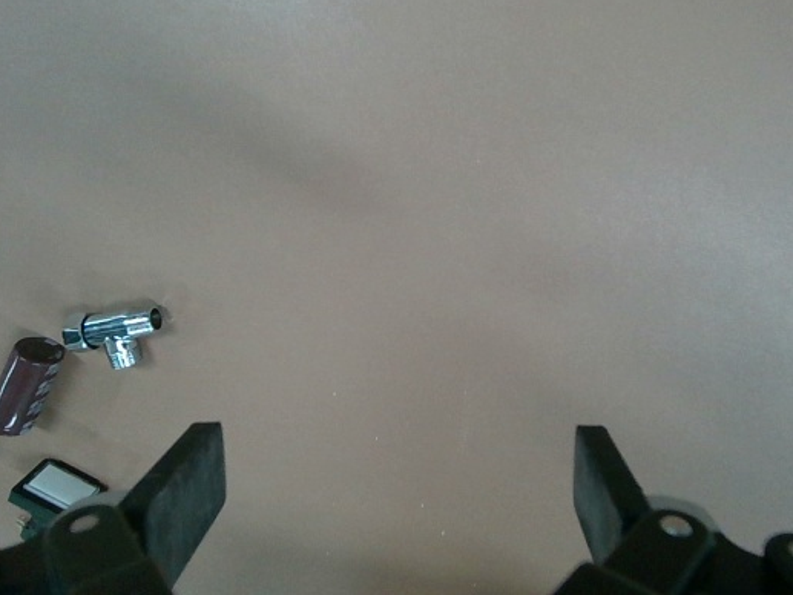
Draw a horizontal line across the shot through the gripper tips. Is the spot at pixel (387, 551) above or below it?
below
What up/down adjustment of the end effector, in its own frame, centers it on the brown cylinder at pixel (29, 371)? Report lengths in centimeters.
down: 4.7 centimeters
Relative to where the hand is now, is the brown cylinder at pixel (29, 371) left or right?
left
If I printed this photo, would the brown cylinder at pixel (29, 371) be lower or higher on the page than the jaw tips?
higher
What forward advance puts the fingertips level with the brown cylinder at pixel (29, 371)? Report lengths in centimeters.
~21.4 centimeters
